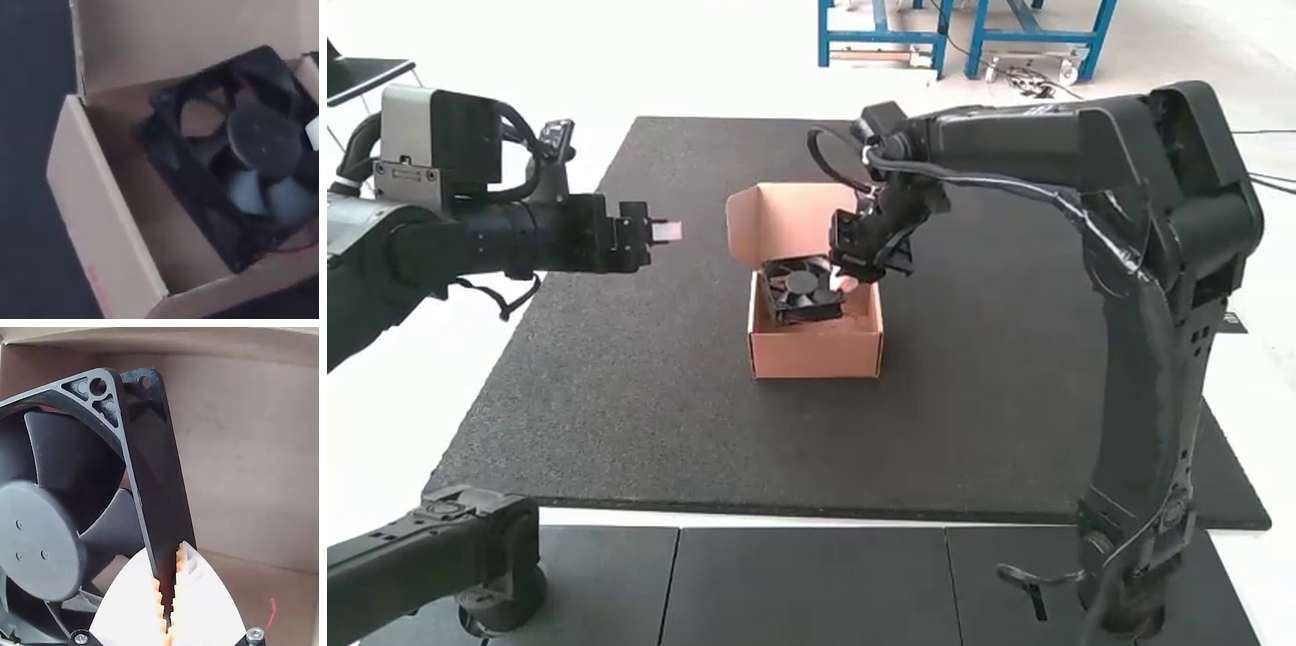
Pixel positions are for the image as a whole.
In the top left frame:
### How far away from the viewer does the fan at pixel column 257, row 158 sit? No need to be exact.
32 centimeters.

### Am I right that the spot at column 30, row 181 is closer to the camera than the spot at column 246, row 277, or not?
nope

### depth from camera for the box at pixel column 99, row 236
No need to be exact.
I'd estimate 37 centimeters.

### Could you estimate how much farther the spot at column 177, row 260 is from the camera than the spot at column 116, row 260? No need to be exact.
About 8 centimeters.

### depth of the spot at column 236, row 216
No need to be exact.
Roughly 32 centimeters.

### Which object, the spot at column 180, row 279 or the spot at column 253, row 71, has more distance to the camera?
The more distant is the spot at column 180, row 279.

